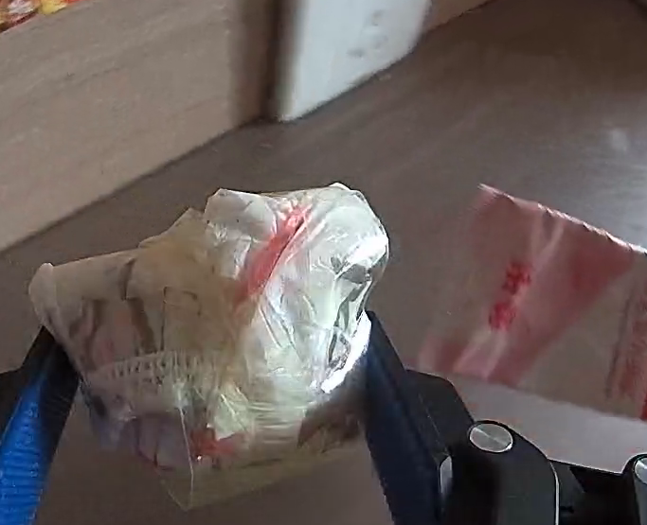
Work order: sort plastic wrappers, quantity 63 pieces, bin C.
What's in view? A crumpled clear plastic wrapper held in gripper jaws, a flat packet with red markings, and a pale panel with a white piece beside it.
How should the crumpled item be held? Gently, without tearing the thin plastic.
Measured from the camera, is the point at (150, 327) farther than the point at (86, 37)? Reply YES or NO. NO
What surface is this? It's a smooth, dark grey-brown surface with a pale wood-look panel along its edge.
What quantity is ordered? 63 pieces
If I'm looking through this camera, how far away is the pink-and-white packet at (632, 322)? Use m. 0.138
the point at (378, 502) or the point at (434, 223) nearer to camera point at (378, 502)
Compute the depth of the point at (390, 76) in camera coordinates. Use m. 0.255
